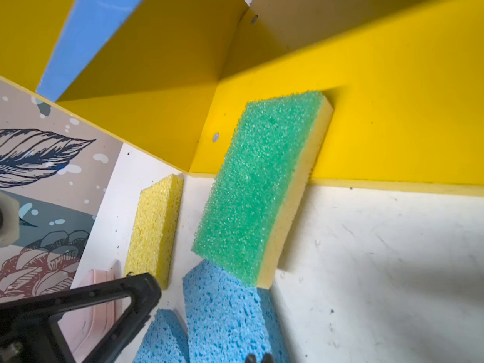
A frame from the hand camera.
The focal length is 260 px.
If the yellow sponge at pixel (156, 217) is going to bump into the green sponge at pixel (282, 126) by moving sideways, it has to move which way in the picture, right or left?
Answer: Right.
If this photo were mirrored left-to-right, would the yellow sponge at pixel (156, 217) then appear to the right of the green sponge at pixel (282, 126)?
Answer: Yes.
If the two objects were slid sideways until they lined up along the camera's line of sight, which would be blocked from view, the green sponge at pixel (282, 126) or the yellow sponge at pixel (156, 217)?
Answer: The yellow sponge.
